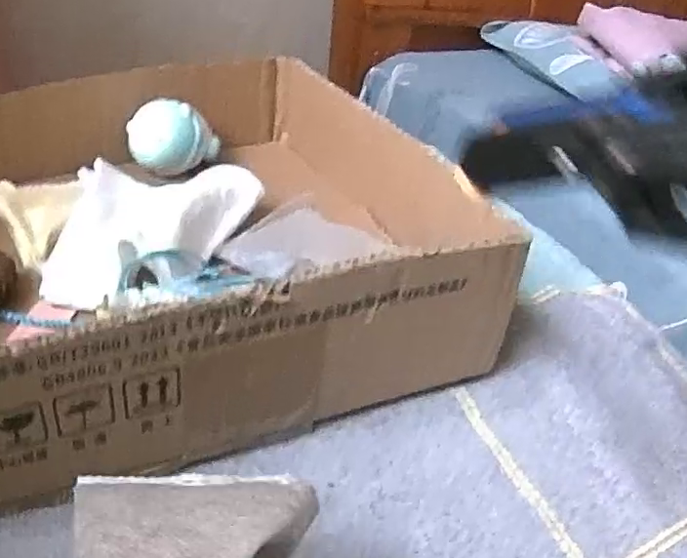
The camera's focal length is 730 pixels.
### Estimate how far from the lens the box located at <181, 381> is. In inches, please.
The camera is 9.7 in from the box located at <181, 381>.

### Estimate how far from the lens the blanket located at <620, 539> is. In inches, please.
The camera is 10.9 in from the blanket located at <620, 539>.

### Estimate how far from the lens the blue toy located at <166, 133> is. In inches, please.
The camera is 16.4 in from the blue toy located at <166, 133>.

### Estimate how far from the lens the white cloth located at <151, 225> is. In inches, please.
The camera is 12.5 in from the white cloth located at <151, 225>.

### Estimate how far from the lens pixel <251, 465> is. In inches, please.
The camera is 11.0 in from pixel <251, 465>.

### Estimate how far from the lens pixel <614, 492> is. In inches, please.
The camera is 11.7 in from pixel <614, 492>.

